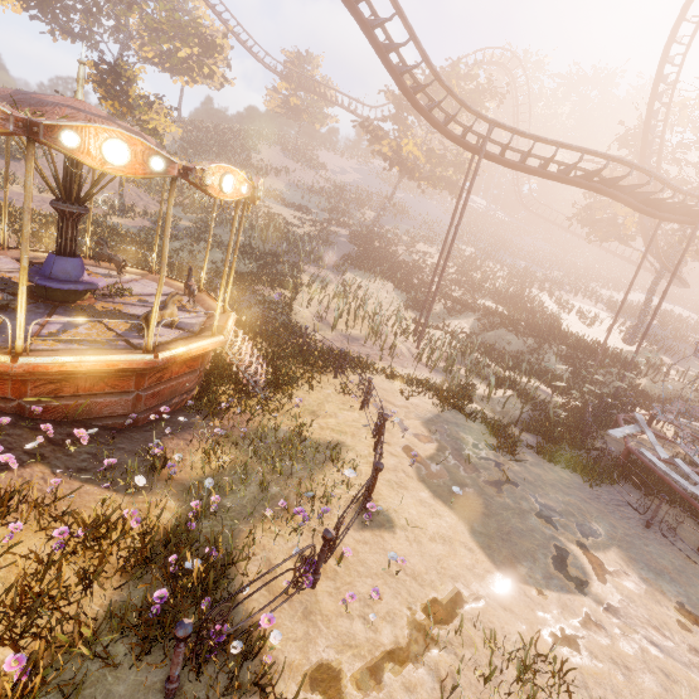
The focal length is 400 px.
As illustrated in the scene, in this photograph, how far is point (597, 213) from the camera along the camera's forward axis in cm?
2931

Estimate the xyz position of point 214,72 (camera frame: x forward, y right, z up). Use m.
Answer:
(35.40, -11.95, 24.81)

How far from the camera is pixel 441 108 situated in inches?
643

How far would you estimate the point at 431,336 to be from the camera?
20443 millimetres

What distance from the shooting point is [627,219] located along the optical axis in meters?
26.6

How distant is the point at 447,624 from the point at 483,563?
158 cm

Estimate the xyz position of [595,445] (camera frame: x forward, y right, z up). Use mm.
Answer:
(12915, 8030, -3090)

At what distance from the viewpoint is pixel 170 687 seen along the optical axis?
415 centimetres

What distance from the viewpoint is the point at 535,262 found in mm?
51142

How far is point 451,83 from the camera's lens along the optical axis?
31.8 metres

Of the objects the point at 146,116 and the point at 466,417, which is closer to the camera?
the point at 466,417

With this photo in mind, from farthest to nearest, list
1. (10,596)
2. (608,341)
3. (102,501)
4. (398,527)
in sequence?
1. (608,341)
2. (398,527)
3. (102,501)
4. (10,596)

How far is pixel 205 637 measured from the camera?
4711 millimetres

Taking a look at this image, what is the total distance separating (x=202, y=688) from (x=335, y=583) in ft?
6.65

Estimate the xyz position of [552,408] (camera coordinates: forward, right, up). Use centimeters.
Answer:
(1444, 741, -212)

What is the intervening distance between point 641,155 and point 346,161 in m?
49.5

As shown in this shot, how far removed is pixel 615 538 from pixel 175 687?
8872mm

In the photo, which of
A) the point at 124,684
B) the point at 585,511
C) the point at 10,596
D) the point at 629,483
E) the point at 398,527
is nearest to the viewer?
the point at 124,684

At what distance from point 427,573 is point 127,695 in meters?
4.13

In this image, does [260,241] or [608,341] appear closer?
[260,241]

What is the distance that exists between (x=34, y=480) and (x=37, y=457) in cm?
93

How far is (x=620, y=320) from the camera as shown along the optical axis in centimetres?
3421

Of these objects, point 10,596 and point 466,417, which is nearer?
point 10,596
